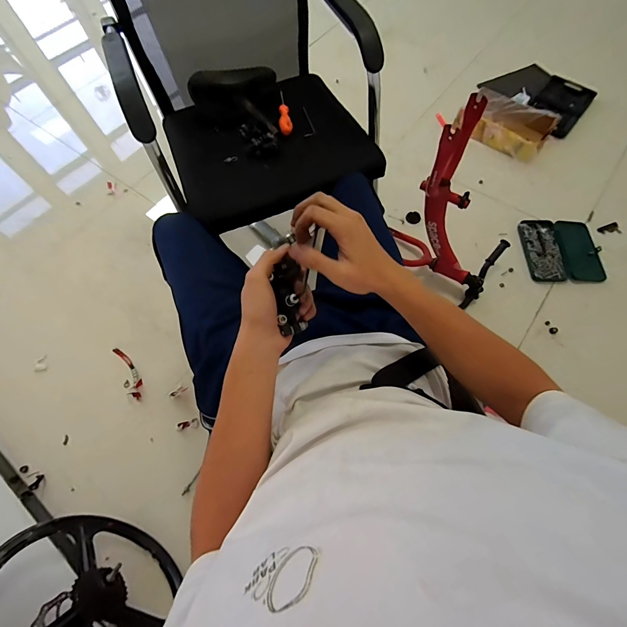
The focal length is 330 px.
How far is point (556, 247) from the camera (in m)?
1.153
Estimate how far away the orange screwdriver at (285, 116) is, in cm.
86.3
